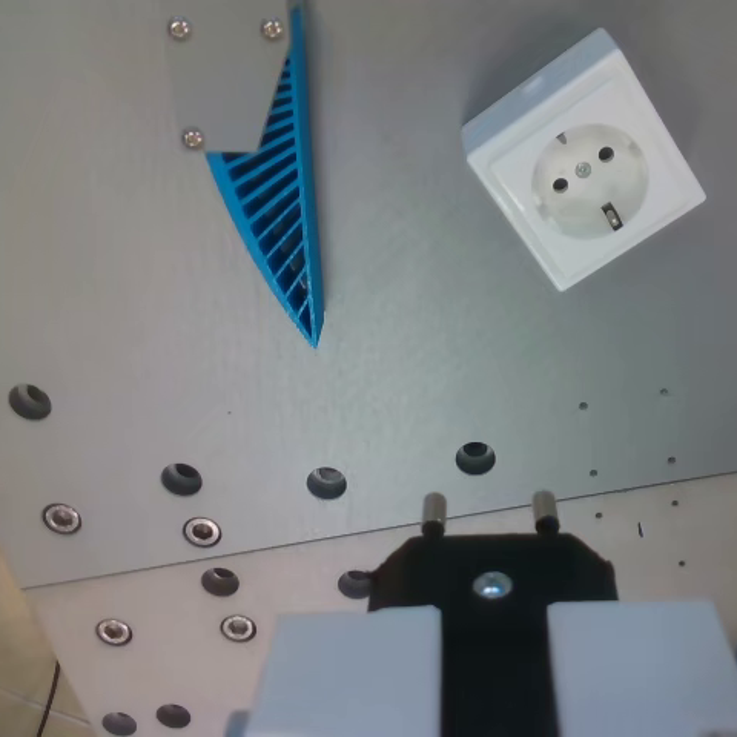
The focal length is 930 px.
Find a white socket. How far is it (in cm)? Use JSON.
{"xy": [584, 158], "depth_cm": 32.9}
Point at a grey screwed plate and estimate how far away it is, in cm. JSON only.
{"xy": [220, 69], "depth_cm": 30.8}
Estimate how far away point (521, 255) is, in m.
0.380
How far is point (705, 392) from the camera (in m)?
0.410
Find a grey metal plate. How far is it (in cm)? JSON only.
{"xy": [438, 353], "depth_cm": 39.9}
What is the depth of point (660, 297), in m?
0.390
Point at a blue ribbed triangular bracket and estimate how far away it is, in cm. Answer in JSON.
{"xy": [281, 185], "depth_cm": 34.0}
